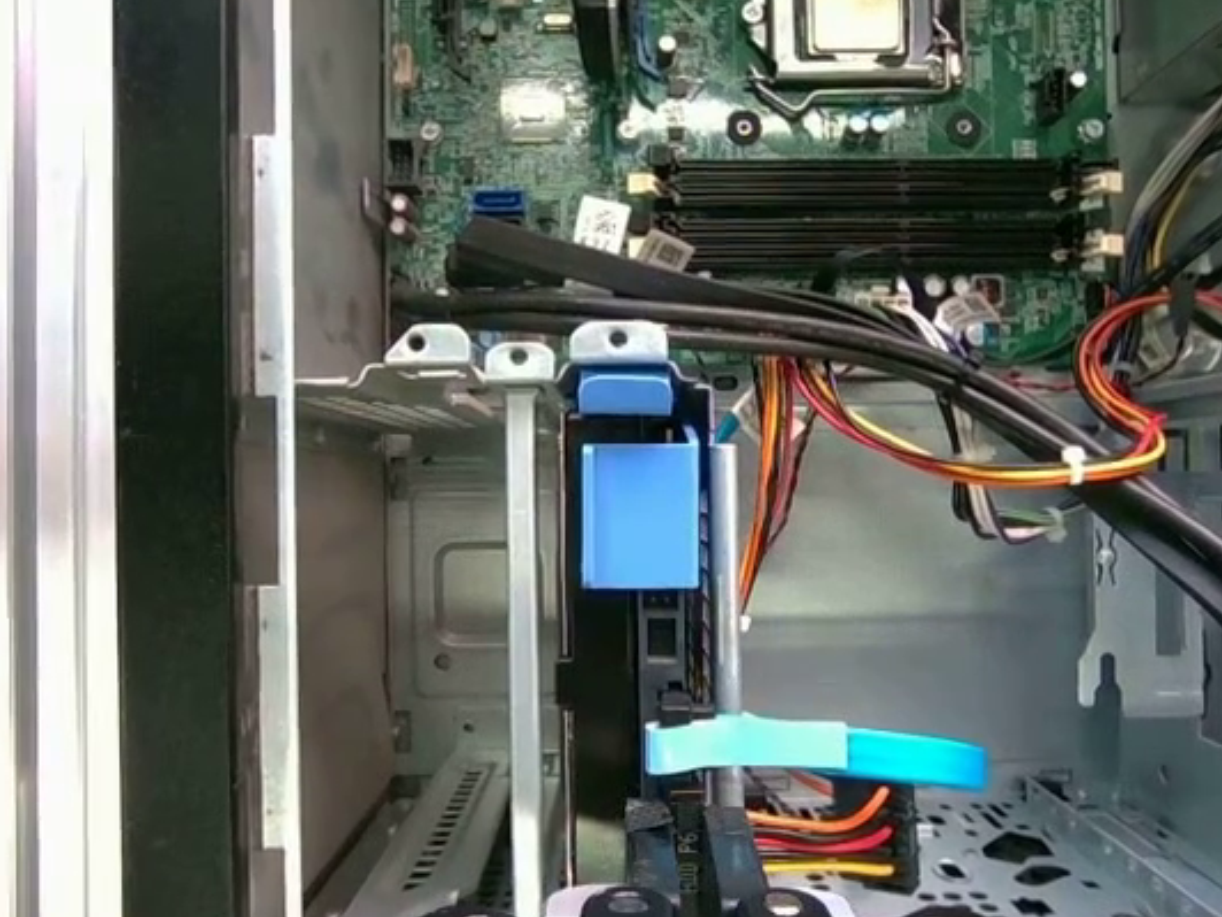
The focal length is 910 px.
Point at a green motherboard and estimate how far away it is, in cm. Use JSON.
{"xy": [492, 102], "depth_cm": 30.6}
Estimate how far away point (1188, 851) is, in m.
0.269
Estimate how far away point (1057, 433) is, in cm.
23.6
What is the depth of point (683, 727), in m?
0.163
